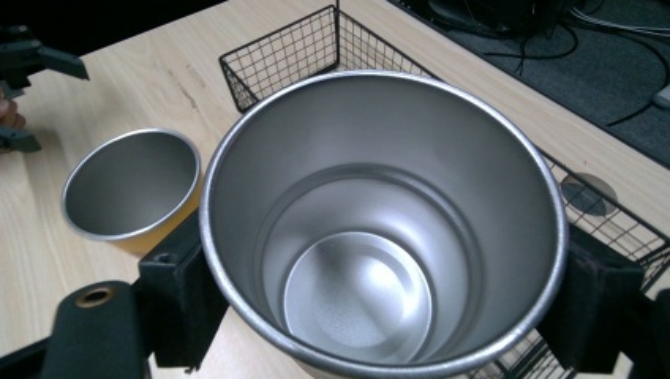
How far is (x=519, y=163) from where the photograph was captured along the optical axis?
0.257 feet

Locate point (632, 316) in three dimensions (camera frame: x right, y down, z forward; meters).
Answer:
(0.053, 0.023, 0.061)

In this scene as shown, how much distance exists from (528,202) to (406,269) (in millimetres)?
51

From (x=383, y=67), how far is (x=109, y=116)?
340 millimetres

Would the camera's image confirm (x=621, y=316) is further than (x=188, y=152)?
No

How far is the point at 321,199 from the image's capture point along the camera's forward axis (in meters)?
0.113

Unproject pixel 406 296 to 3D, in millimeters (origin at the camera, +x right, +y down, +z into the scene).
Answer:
(24, 35, 113)

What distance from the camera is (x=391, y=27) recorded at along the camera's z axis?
0.482m

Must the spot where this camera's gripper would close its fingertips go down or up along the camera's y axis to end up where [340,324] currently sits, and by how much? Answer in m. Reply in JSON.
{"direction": "down", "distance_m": 0.036}

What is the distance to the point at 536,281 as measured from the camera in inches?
2.67

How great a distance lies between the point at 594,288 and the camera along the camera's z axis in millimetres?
61

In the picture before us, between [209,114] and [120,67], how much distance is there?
0.558 feet

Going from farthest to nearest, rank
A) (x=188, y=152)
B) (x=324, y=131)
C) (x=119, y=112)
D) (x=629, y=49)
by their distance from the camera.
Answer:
(x=629, y=49)
(x=119, y=112)
(x=188, y=152)
(x=324, y=131)

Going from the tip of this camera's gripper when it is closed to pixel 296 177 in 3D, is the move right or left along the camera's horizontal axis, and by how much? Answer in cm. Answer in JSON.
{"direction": "left", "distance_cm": 2.0}

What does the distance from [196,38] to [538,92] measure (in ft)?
1.506

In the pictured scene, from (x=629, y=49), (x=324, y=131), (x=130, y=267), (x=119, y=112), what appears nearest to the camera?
(x=324, y=131)

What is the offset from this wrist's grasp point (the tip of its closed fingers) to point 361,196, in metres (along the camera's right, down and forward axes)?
(0.000, -0.004, 0.003)

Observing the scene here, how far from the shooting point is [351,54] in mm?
454

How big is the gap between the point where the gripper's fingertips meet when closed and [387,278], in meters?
0.026

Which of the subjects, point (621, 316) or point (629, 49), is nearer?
point (621, 316)

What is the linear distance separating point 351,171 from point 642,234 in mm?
331

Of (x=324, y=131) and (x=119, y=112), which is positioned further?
(x=119, y=112)

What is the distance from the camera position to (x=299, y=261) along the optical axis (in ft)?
0.400

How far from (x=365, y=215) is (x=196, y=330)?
67mm

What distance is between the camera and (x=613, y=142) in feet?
1.174

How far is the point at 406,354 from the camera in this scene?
0.100 m

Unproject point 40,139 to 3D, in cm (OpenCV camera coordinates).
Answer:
(-33.8, -5.7, 39.2)
